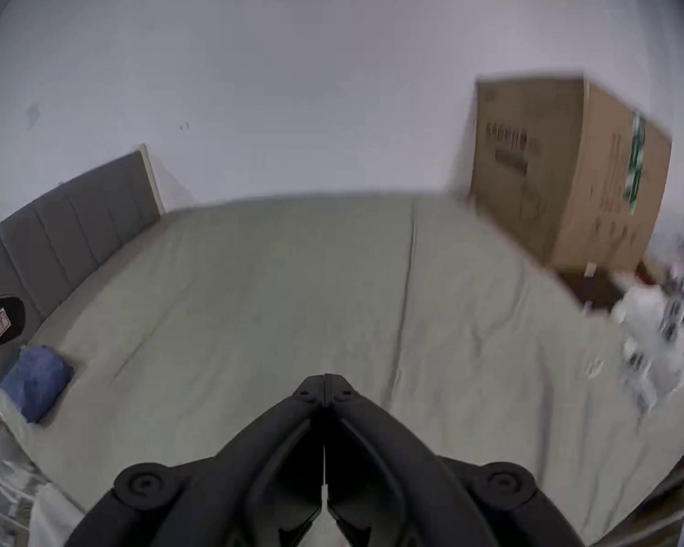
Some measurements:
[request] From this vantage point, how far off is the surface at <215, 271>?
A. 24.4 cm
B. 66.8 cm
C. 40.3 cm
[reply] B
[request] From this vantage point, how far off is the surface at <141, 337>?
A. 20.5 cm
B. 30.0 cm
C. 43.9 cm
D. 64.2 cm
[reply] C
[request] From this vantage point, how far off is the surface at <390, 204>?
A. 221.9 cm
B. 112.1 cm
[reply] B
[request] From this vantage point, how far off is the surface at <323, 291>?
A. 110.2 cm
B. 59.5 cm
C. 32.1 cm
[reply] B
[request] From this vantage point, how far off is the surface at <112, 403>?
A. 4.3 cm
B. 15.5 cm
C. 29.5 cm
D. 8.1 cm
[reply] C
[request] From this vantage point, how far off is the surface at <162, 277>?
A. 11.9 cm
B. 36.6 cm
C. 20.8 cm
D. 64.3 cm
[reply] D
